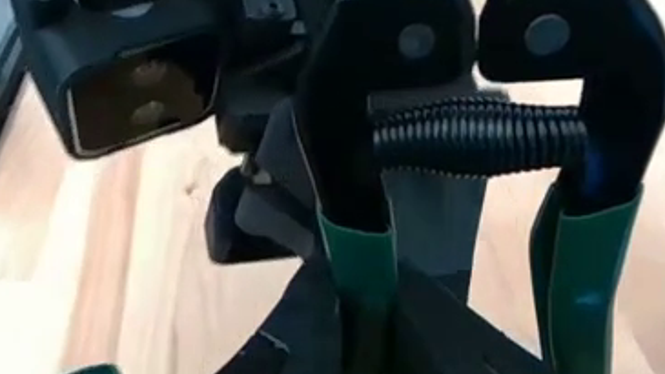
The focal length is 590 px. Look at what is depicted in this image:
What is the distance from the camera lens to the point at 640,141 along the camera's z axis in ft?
0.30

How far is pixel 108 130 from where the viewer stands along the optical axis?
0.510 ft

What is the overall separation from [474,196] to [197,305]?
0.18 meters

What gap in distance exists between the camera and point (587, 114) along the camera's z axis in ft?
0.31

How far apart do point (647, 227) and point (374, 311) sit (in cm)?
28.1

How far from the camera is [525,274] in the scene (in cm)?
30.0

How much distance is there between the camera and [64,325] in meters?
0.27

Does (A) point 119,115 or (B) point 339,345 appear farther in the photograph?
(A) point 119,115

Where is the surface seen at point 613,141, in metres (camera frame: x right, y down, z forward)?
(0.044, -0.007, 0.094)

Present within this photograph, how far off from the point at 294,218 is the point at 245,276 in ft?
0.45

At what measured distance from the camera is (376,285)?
0.305ft

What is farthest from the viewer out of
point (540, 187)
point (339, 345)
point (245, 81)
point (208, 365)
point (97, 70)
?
point (540, 187)

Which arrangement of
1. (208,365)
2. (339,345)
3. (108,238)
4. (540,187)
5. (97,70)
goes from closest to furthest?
(339,345), (97,70), (208,365), (108,238), (540,187)

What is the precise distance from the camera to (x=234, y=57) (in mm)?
157

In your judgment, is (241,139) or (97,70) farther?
(241,139)

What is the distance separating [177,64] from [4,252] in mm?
215

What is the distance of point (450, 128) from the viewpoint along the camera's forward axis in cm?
8.9

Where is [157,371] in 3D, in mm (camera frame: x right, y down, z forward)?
(-78, 82, 259)

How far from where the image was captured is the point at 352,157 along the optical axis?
91mm

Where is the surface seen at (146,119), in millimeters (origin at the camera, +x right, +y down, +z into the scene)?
(-51, -18, 160)

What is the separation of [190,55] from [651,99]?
10.5 centimetres

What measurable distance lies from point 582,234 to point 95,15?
117 millimetres

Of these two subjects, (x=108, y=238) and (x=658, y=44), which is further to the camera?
(x=108, y=238)
